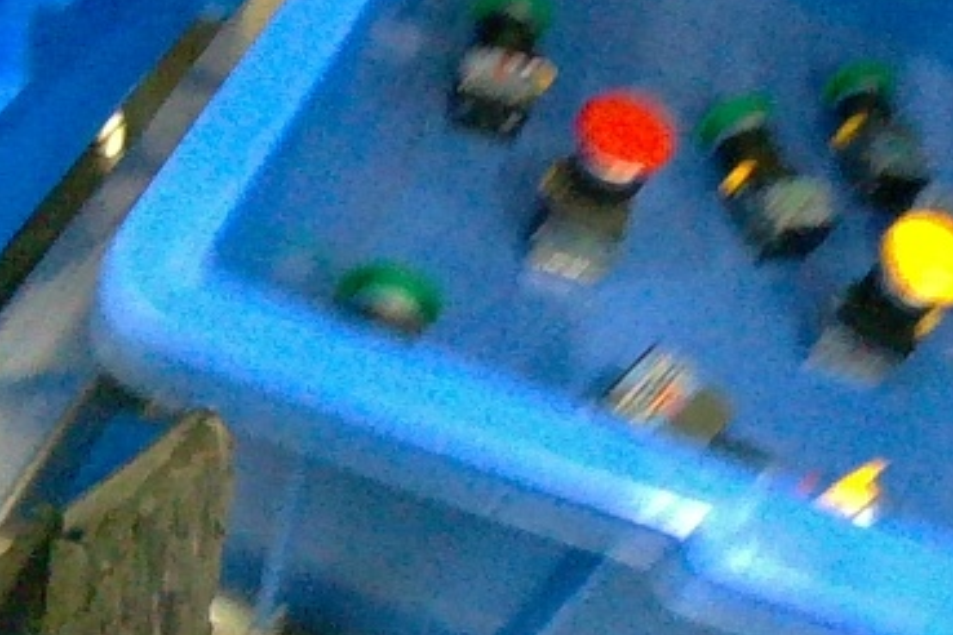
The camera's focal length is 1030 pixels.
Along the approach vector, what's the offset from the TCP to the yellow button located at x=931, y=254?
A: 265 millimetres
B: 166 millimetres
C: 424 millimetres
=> A: 265 millimetres
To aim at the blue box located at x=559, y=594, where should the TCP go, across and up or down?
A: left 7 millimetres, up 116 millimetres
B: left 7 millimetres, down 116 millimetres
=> B: left 7 millimetres, down 116 millimetres
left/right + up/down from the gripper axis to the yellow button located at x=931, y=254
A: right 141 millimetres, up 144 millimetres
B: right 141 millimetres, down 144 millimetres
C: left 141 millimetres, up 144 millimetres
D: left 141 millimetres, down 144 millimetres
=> B: right 141 millimetres, down 144 millimetres
